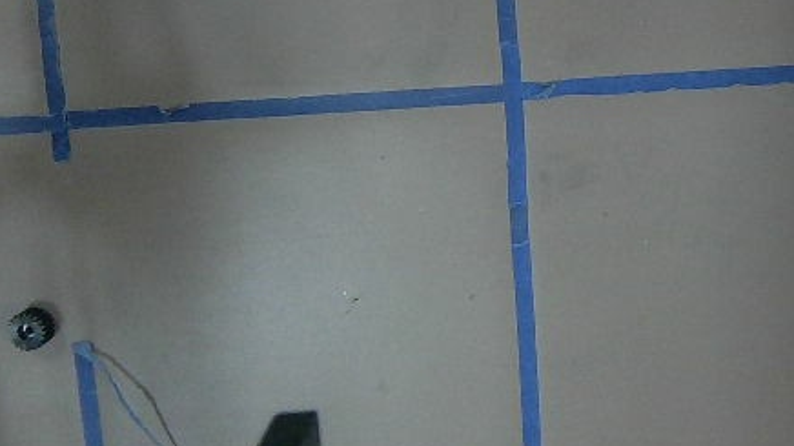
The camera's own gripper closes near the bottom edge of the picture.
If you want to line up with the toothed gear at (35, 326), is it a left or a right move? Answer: left
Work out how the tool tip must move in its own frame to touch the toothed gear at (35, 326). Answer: left: 270 mm, down: 86 mm and forward: 289 mm
